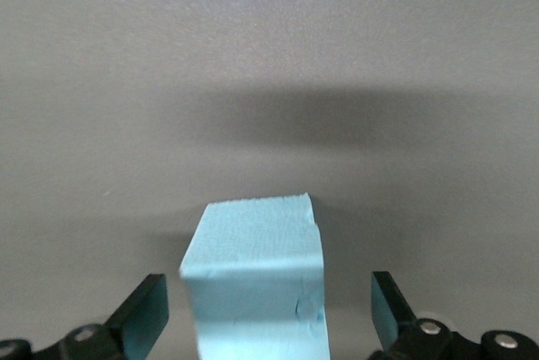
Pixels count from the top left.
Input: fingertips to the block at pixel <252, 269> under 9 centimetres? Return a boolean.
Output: True
